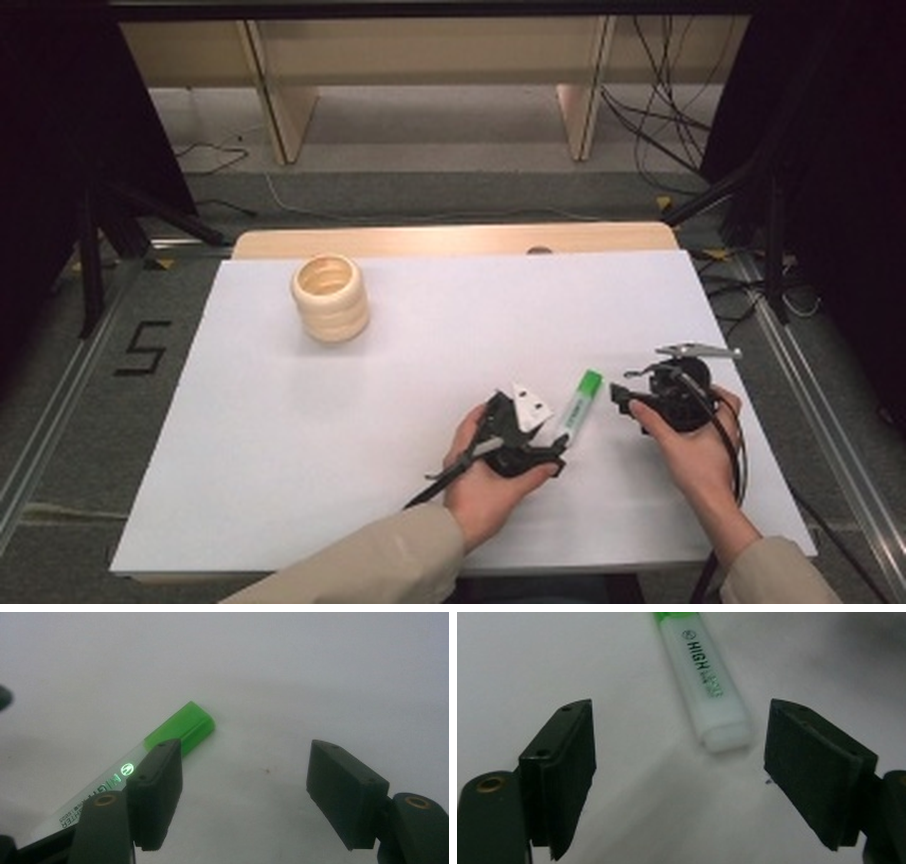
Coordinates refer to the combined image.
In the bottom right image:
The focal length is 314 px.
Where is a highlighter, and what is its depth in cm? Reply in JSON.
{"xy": [700, 687], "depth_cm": 15.5}
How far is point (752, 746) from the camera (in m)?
0.147
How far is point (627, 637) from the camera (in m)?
0.191
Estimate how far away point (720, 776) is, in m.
0.139
